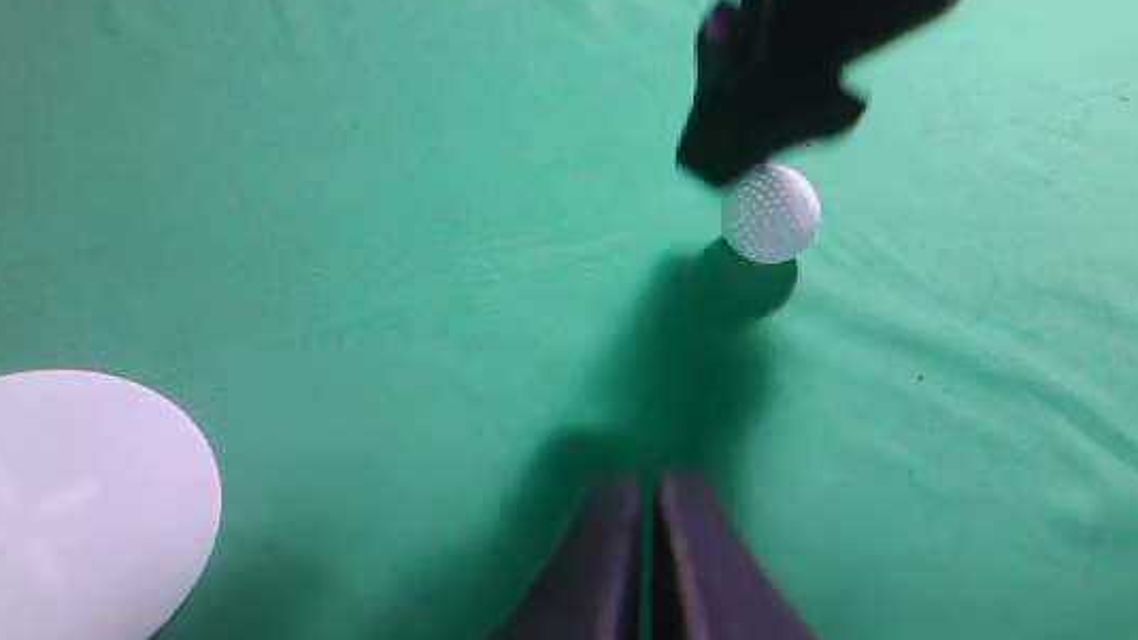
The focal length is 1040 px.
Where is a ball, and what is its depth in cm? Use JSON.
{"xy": [771, 209], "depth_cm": 40.0}
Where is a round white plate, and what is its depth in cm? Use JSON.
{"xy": [86, 475], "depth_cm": 34.8}
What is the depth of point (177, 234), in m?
0.42
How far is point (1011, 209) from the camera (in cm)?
45.4
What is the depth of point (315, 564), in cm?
33.7
